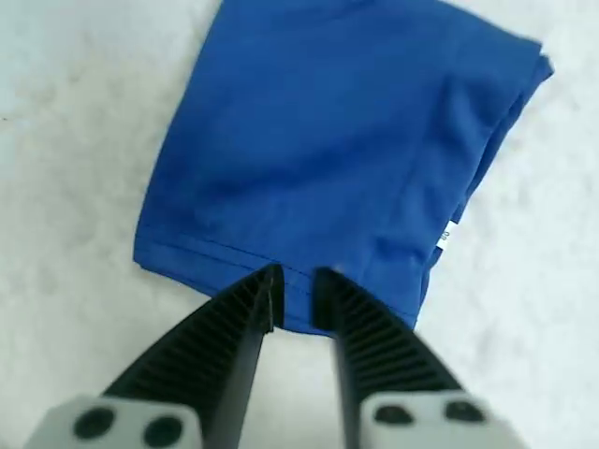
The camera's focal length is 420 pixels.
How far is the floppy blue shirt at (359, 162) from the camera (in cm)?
21.1
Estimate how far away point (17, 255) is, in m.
0.249
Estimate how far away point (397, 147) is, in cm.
20.4
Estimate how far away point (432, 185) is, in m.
0.203
